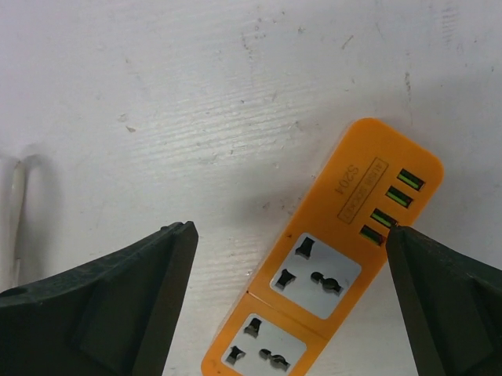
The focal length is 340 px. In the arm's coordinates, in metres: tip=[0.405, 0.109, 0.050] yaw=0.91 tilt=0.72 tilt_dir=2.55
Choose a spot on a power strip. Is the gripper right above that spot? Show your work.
Power strip: at (376, 183)
Spot straight below the gripper: (292, 222)
Error right in the image ≈ 0.039 m
Error up in the image ≈ 0.019 m
Image right, in the arm's axes = (cos(yaw), sin(yaw)) = (cos(0.91), sin(0.91)) = (0.614, 0.790)
Image up, in the arm's axes = (-sin(yaw), cos(yaw)) = (-0.790, 0.614)
Move = error right · image right + error up · image up = 0.039 · (0.614, 0.790) + 0.019 · (-0.790, 0.614) = (0.009, 0.042) m
New position = tip + move = (0.405, 0.109) + (0.009, 0.042) = (0.414, 0.151) m
Length of the move = √(0.009² + 0.042²) = 0.043 m
Lined up (within 0.02 m)? 0.043 ≥ 0.02, so no
